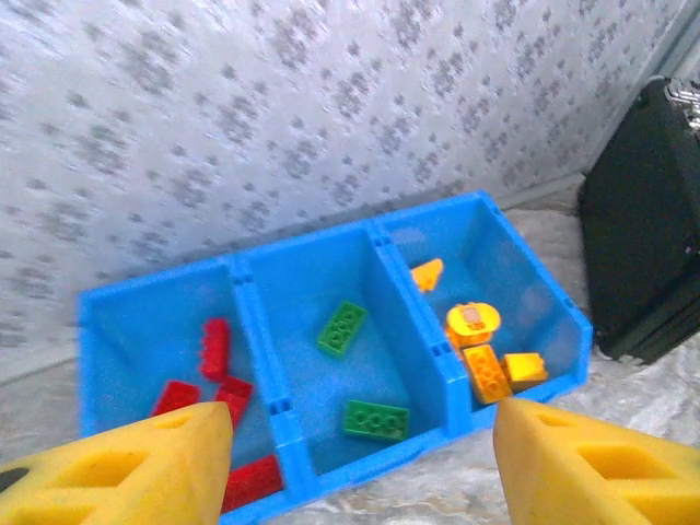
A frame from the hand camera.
the spot at pixel x=334, y=329 z distance from camera (cm) = 51.0
deeper object, the spot at pixel x=348, y=404 vs the spot at pixel x=60, y=97 = spot at pixel x=348, y=404
the spot at pixel x=445, y=147 camera distance (cm) = 55.2
depth to the spot at pixel x=302, y=341 (cm) = 50.9
